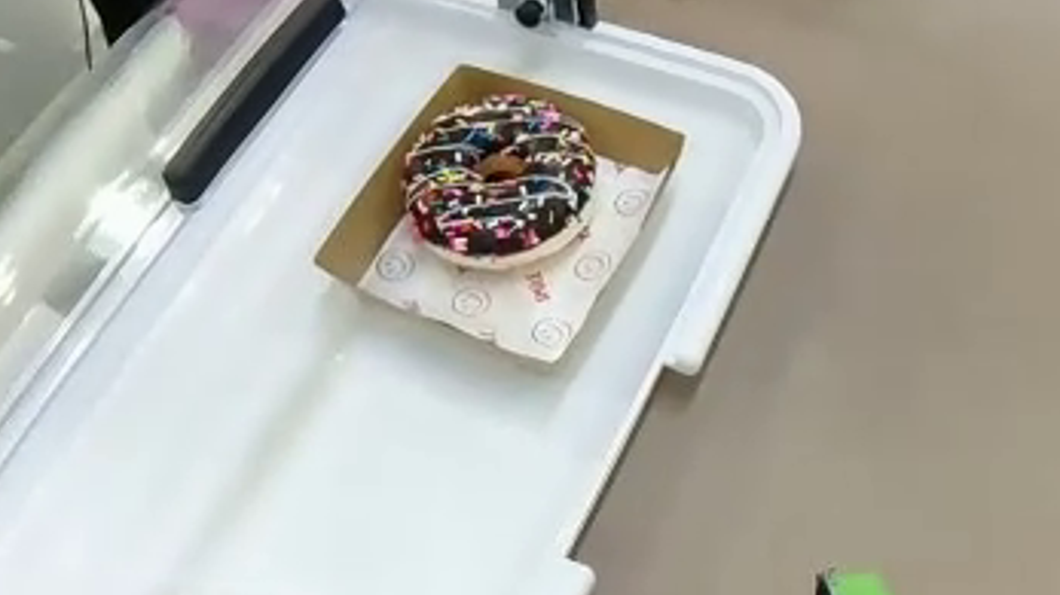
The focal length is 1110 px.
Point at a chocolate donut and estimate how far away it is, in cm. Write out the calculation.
Location: (502, 169)
Edges: (404, 181), (594, 181)
Apparent span = 594 - 404 = 190 px
True span: about 9.0 cm
Distance from the camera = focal length * true span / apparent span = 1110 * 9.0 / 190 = 52.6 cm
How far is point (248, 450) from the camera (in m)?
0.494
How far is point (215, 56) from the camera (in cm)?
38.4
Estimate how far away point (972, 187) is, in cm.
53.5
